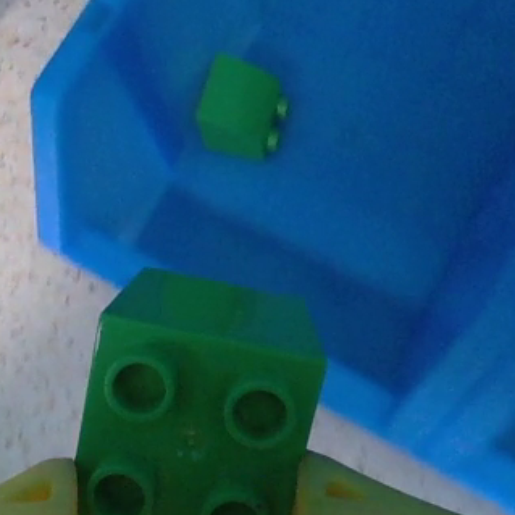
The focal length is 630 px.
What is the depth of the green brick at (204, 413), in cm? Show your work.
Actual size ≈ 3.1 cm
Opposite edges: (87, 388), (308, 436)
Size in pixels = sqrt((308 - 87)^2 + (436 - 388)^2) = 226 px
Depth = focal length * actual size / size in pixels = 630 * 3.1 / 226 = 8.6 cm
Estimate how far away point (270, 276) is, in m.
0.276
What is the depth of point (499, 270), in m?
0.162
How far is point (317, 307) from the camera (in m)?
0.270
